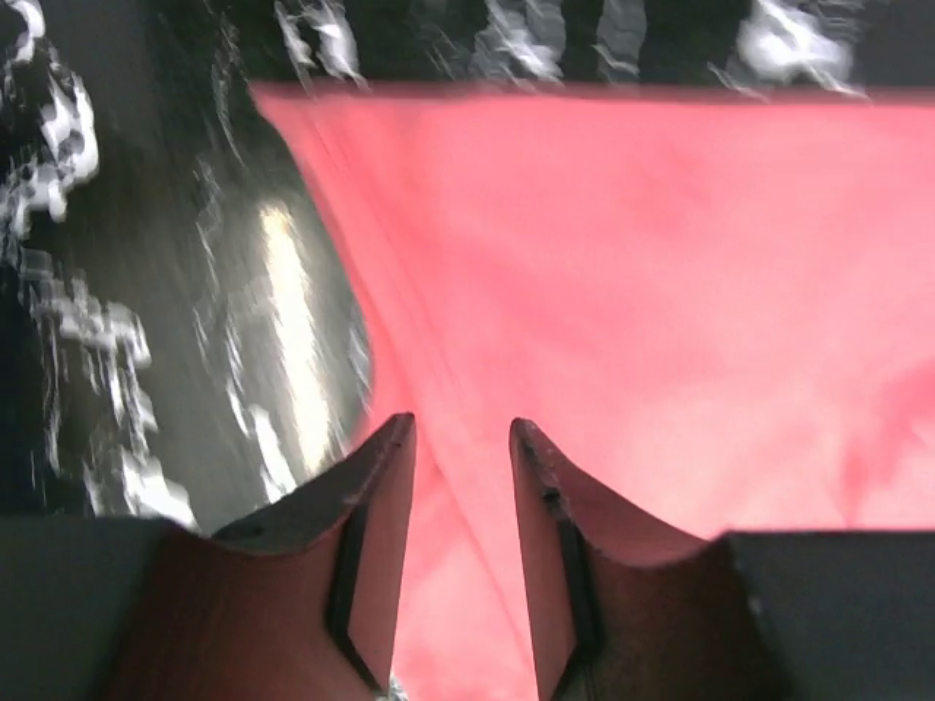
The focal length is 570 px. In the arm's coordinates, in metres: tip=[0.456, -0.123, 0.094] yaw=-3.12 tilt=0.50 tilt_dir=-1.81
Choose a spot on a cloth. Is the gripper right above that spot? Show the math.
Cloth: pixel (628, 263)
Where the gripper would land: (437, 330)
Error right in the image ~ 0.073 m
Error up in the image ~ 0.025 m
Image right, in the arm's axes = (cos(yaw), sin(yaw)) = (cos(-3.12), sin(-3.12)) = (-1.000, -0.022)
Image up, in the arm's axes = (-sin(yaw), cos(yaw)) = (0.022, -1.000)
Move = error right * image right + error up * image up = 0.073 * (-1.000, -0.022) + 0.025 * (0.022, -1.000) = (-0.072, -0.027) m
Goal = tip + move = (0.456, -0.123) + (-0.072, -0.027) = (0.384, -0.150) m
Length of the move = sqrt((-0.072)**2 + (-0.027)**2) = 0.077 m
Lined up (within 0.02 m)? 0.077 >= 0.02, so no
